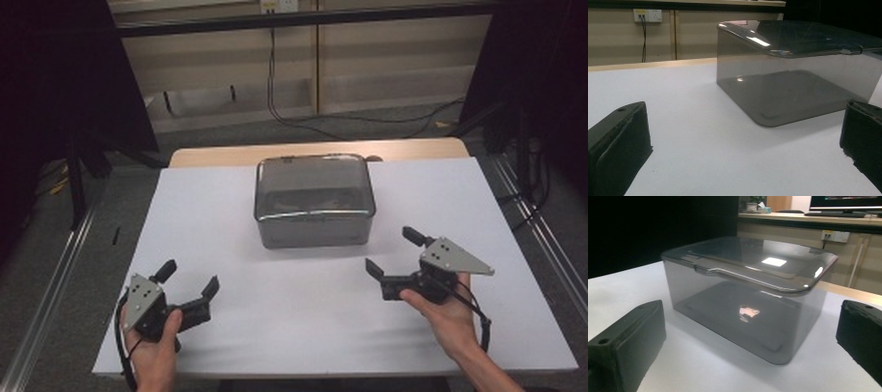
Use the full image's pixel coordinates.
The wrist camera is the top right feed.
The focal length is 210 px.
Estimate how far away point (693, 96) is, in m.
0.330
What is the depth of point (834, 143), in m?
0.252
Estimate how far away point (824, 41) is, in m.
0.263
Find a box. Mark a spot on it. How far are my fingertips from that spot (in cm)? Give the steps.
Where the fingertips would meet: at (742, 110), depth ≈ 11.4 cm
Box: at (800, 72), depth ≈ 24.5 cm
Forward = object depth − fingertip depth = 24.5 − 11.4 = 13.1 cm
Right of the fingertips ≈ 8.0 cm
Down from the fingertips ≈ -3.5 cm
Distance = √(forward² + right² + down²) = √(13.1² + 8.0² + (-3.5)²) = 15.7 cm
